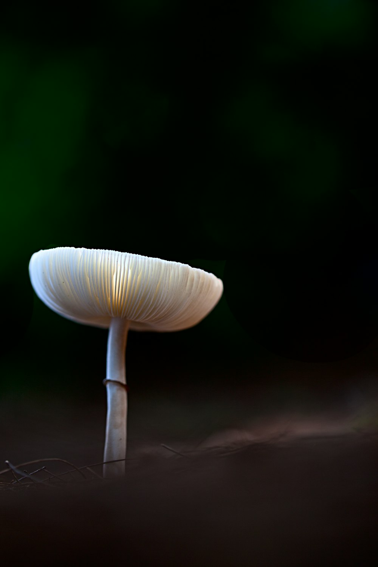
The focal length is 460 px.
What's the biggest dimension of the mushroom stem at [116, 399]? 2.8 in
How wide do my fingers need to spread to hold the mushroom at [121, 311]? 2.9 in
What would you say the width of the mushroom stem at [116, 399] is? 0.3 in
